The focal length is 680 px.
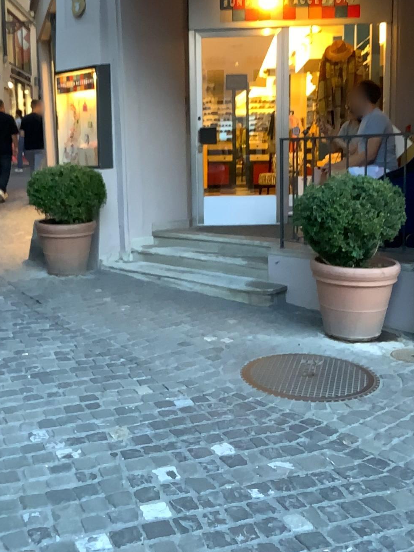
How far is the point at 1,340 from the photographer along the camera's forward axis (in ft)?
13.6

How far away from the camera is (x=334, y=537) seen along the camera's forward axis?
2273 mm

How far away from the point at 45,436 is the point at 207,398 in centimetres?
84

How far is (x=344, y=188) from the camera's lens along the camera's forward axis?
4.14 metres

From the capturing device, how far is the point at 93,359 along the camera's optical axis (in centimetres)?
389

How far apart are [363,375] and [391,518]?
54.6 inches

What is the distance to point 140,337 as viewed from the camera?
14.2 ft

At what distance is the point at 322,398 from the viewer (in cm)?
344

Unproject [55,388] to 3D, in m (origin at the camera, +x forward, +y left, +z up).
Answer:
(3.45, 0.77, -0.57)

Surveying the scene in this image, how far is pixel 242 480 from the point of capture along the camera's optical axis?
102 inches

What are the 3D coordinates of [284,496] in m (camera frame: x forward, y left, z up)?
(2.51, -0.27, -0.78)

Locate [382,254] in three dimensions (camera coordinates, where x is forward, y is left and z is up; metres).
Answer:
(4.66, -1.19, 0.15)

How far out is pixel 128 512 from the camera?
7.76 ft

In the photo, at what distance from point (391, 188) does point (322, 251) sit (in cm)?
58

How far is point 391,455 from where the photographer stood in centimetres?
286
